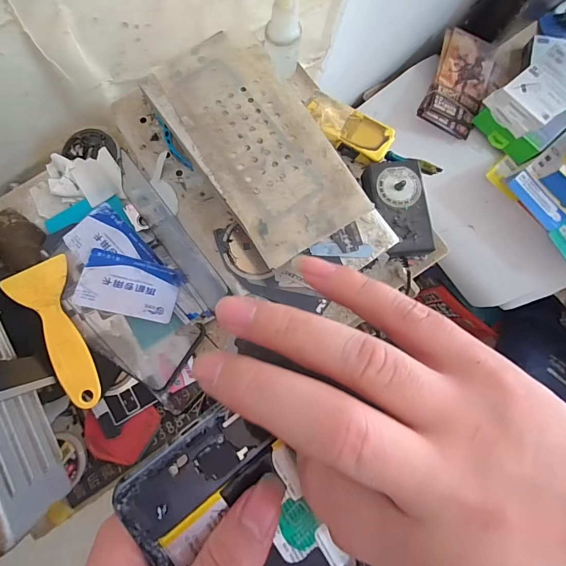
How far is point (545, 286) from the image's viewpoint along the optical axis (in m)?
0.842

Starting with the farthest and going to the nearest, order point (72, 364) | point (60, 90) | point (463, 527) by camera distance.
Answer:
point (60, 90), point (72, 364), point (463, 527)

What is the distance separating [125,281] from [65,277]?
58 millimetres

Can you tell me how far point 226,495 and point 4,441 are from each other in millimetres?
169

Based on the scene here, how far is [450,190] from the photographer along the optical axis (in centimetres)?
86.0

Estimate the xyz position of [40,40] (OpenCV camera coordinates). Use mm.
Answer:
(-224, -224, 282)

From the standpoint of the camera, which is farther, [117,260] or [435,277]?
[435,277]

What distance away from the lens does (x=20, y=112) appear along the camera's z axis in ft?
1.097

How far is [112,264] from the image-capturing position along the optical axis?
12.26 inches

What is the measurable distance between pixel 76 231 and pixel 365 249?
258 millimetres

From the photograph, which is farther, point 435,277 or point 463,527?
point 435,277

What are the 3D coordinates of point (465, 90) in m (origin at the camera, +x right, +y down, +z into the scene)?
(0.398, -0.433, 0.799)

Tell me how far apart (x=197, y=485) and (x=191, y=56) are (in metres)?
0.262

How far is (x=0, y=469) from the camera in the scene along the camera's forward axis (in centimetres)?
21.4

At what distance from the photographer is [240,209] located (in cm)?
22.9

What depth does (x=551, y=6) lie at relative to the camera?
925 mm

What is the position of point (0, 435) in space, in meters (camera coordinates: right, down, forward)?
(-0.182, 0.097, 0.224)

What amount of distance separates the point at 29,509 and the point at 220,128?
0.895 ft

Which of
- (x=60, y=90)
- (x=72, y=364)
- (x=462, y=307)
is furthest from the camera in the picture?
(x=462, y=307)

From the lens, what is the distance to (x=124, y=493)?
139 mm

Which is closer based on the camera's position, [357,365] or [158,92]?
[357,365]

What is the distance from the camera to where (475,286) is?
0.929 meters

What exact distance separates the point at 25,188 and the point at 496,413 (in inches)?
16.78
